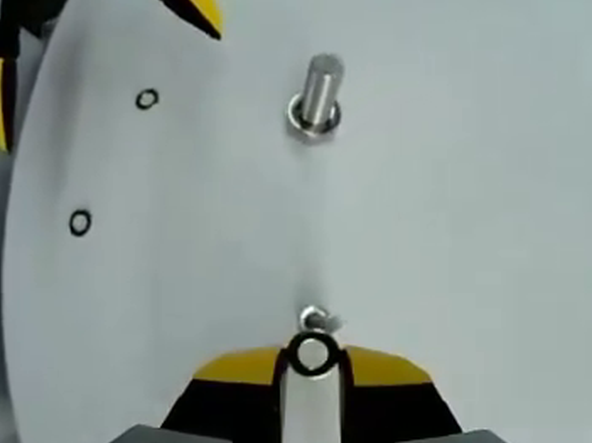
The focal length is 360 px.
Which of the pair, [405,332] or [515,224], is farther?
[515,224]

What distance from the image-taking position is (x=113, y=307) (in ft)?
0.638

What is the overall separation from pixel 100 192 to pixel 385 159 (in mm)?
194

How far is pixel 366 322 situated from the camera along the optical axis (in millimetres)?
207

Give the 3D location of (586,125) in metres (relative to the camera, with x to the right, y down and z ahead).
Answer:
(0.302, -0.093, 0.271)

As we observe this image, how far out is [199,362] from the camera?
192mm

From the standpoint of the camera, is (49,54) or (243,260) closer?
(243,260)

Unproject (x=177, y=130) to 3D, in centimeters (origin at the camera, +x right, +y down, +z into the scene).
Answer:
(-8.0, -6.1, 22.8)

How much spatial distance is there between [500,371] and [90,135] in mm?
333

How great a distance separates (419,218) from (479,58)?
178 millimetres

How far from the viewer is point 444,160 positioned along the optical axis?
0.240m

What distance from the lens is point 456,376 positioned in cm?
20.1

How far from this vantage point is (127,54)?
242mm

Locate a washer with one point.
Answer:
(314, 357)

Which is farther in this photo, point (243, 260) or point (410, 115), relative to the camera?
point (410, 115)

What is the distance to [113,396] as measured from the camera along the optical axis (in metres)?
0.180

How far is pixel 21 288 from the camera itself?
189 millimetres

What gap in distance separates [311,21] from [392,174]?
149 mm
